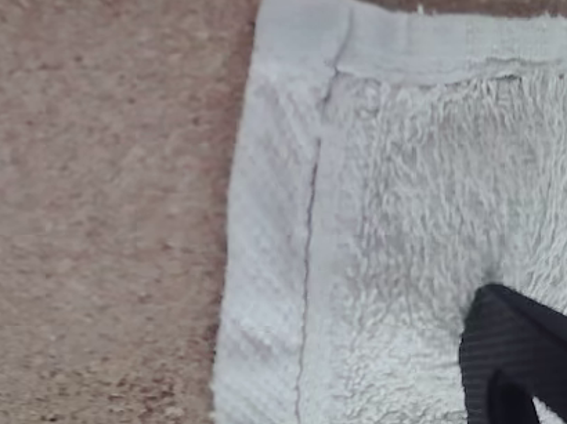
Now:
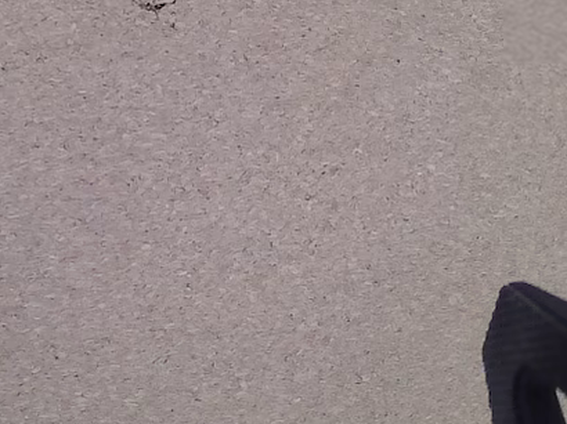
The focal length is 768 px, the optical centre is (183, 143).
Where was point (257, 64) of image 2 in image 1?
out of view
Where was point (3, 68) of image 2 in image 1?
out of view
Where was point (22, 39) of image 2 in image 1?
out of view
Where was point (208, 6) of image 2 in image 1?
out of view
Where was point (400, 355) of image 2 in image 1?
out of view
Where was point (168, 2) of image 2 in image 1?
out of view
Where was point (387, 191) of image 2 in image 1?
out of view
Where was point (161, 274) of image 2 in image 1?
out of view
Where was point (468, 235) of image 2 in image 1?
out of view
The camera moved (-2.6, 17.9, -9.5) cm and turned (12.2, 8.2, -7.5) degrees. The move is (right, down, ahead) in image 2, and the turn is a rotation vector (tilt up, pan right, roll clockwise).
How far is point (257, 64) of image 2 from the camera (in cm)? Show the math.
Same point in image 1: out of view, so can't triangulate
Depth by eye ≈ 20.7 cm
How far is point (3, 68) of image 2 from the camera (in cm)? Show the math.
Same point in image 1: out of view, so can't triangulate
Depth by eye ≈ 20.0 cm
